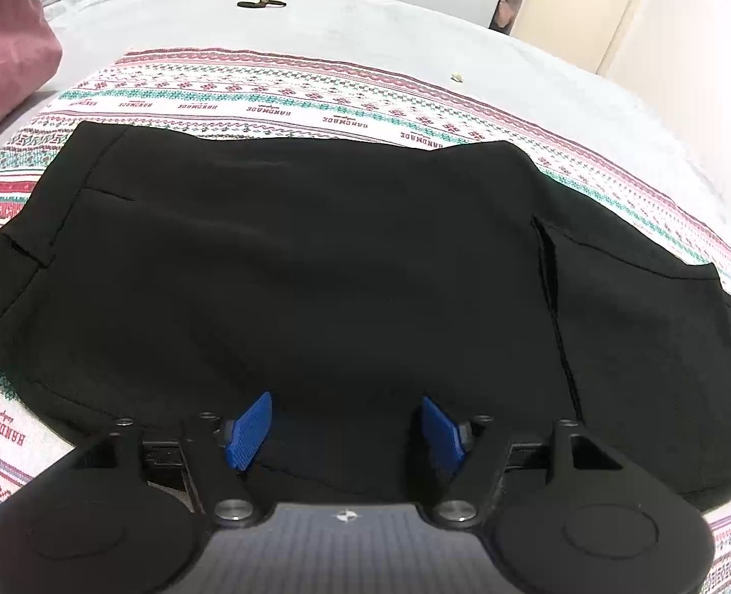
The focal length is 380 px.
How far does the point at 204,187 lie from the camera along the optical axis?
202 millimetres

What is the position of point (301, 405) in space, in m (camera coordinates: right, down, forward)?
(-0.027, 0.046, 0.150)

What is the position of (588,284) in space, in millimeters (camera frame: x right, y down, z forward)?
(169, -10, 244)

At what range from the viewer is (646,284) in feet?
0.89

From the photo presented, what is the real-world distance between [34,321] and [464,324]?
227 millimetres

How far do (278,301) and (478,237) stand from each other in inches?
5.56

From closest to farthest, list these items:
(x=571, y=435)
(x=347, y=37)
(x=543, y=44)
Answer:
(x=571, y=435)
(x=347, y=37)
(x=543, y=44)

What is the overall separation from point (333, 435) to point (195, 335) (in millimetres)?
75

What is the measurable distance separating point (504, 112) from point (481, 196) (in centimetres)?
27.6

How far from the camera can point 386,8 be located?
0.81 meters

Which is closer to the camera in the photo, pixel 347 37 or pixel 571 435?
pixel 571 435

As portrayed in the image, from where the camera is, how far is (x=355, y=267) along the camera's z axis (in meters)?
0.20

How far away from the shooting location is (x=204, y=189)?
0.20 metres

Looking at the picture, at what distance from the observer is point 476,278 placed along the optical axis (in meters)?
0.21

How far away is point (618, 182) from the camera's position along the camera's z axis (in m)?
0.42

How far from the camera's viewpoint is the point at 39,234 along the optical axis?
149 mm

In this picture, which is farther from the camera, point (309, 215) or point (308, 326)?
point (309, 215)

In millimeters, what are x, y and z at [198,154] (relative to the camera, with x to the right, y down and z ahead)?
(-111, -97, 218)

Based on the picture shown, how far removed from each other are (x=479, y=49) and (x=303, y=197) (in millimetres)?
767

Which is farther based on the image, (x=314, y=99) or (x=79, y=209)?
(x=314, y=99)

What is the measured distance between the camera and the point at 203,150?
0.22m

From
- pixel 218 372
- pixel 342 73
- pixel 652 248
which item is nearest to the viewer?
pixel 218 372

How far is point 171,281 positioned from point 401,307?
0.382 ft
